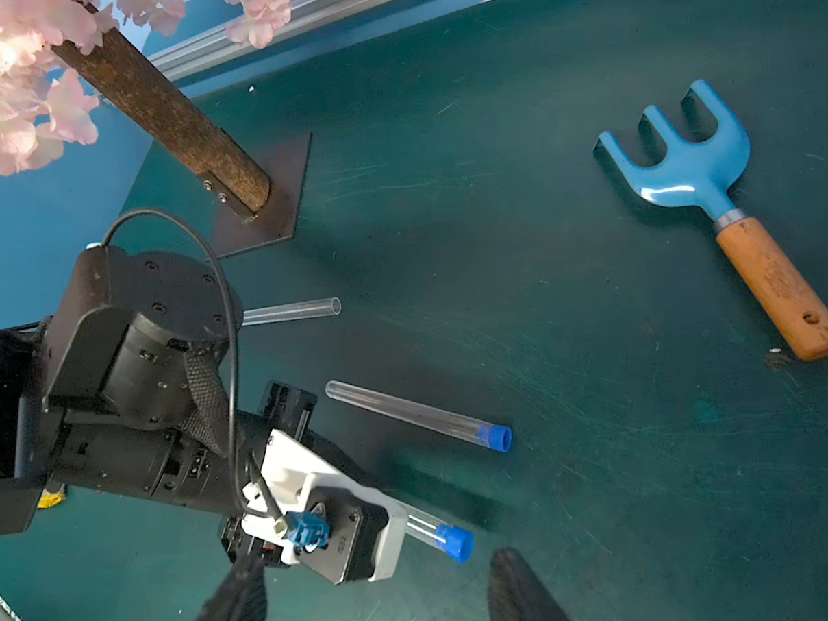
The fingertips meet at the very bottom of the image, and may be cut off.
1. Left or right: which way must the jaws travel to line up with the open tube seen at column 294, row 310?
Left.
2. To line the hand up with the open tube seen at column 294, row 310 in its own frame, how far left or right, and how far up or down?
7.5 centimetres to the left, then 10.9 centimetres down.
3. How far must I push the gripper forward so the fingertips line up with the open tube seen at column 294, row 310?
35.6 centimetres.
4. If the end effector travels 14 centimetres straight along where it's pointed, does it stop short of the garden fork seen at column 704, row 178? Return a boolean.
True
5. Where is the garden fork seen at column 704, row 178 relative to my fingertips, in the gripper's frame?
21.5 centimetres to the right, then 3.2 centimetres up, then 24.2 centimetres forward.
